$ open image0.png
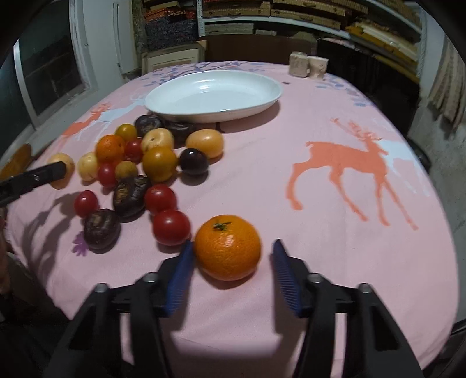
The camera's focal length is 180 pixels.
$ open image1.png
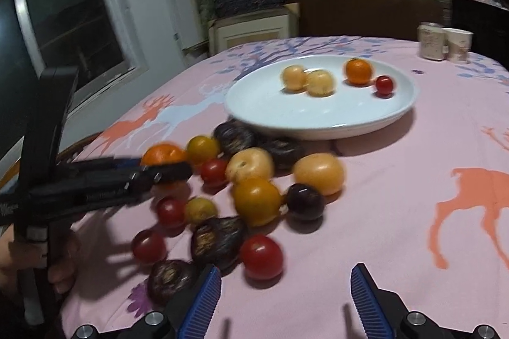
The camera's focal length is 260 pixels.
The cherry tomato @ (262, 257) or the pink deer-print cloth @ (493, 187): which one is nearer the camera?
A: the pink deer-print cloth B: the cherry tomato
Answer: B: the cherry tomato
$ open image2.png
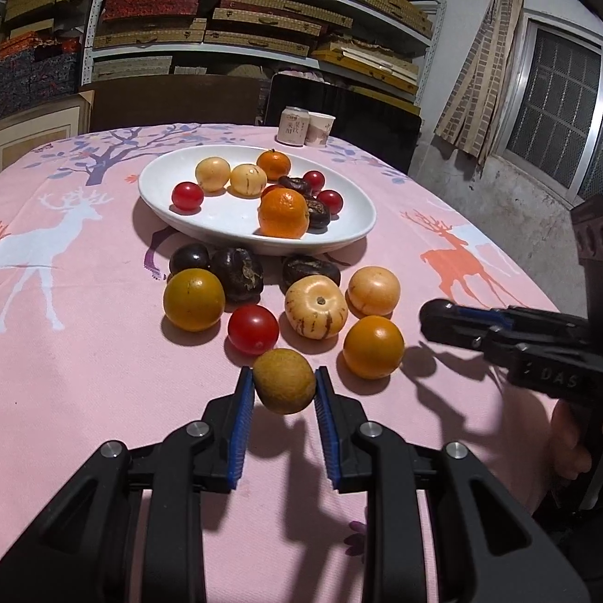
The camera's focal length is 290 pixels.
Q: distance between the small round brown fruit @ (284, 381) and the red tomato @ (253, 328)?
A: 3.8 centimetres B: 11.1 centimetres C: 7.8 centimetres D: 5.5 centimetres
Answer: D: 5.5 centimetres
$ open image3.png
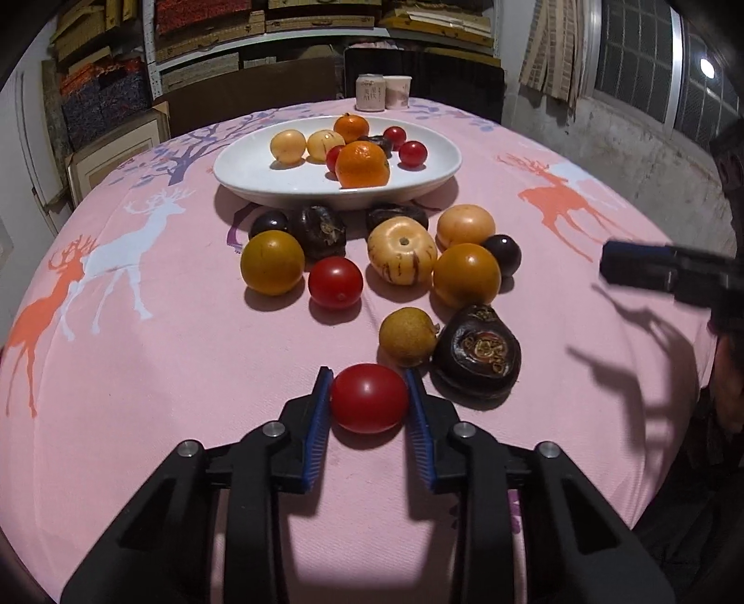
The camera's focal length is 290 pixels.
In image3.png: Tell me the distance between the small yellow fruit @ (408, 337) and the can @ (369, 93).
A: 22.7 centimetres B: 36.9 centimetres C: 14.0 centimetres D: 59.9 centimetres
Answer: D: 59.9 centimetres
